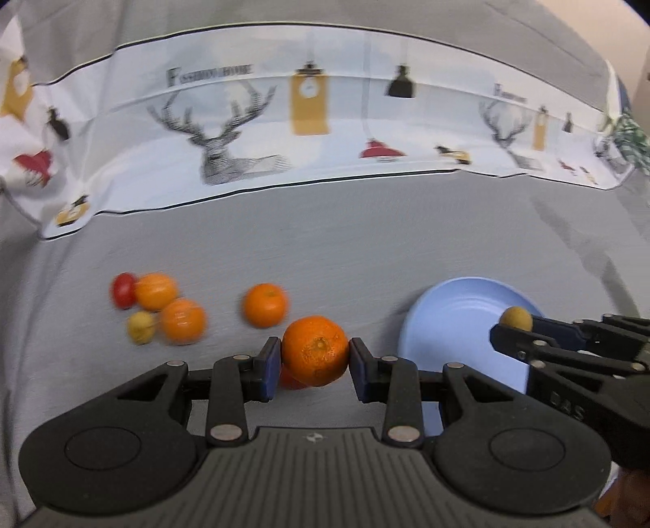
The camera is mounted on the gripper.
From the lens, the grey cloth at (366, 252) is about 33 centimeters away.
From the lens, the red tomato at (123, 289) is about 24 centimeters away.
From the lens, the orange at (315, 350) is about 14 centimeters away.
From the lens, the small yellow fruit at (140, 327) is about 22 centimeters away.
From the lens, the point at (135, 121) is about 36 centimeters away.
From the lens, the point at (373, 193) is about 39 centimeters away.
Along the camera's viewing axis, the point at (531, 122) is 55 centimeters out.
